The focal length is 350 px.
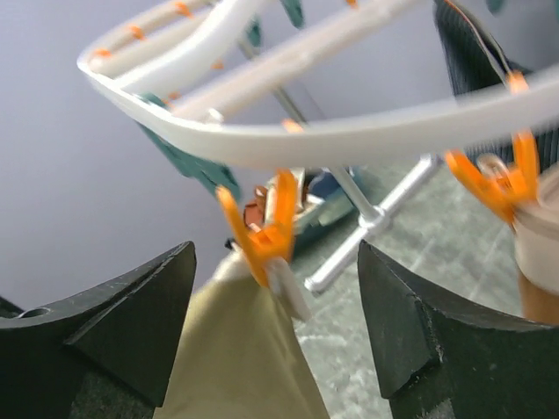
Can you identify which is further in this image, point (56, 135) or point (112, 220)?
point (112, 220)

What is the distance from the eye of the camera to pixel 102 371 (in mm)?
75

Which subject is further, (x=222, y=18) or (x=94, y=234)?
(x=94, y=234)

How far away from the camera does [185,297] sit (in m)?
0.133

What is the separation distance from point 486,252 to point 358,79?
0.442 m

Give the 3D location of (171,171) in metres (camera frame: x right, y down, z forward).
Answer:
(-0.268, -0.094, 0.864)

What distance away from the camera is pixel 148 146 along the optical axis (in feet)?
2.732

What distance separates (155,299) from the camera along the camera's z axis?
103 mm

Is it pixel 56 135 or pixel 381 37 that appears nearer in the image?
pixel 381 37

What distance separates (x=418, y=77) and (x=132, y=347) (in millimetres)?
634

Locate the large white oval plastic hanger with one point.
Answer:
(352, 134)

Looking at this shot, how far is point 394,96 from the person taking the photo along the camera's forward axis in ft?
2.233

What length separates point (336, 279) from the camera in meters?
0.655

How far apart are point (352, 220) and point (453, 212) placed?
21.9 cm

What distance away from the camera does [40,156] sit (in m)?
0.753

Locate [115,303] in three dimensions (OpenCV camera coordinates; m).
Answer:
(-0.039, 0.022, 0.083)

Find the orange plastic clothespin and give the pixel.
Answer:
[263,231]

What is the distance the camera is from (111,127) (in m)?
0.794

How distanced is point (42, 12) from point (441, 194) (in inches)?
34.27
